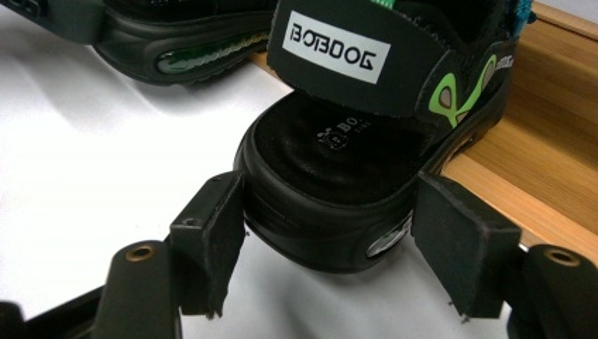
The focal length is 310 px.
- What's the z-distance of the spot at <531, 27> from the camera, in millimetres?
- Approximately 244 mm.
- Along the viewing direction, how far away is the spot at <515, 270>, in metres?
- Estimated at 0.062 m.
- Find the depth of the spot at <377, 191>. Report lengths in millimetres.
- 86 mm.
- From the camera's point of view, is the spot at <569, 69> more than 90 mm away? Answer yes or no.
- yes
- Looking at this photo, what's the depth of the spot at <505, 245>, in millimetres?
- It's 63 mm away.
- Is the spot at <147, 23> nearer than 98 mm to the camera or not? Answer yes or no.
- no
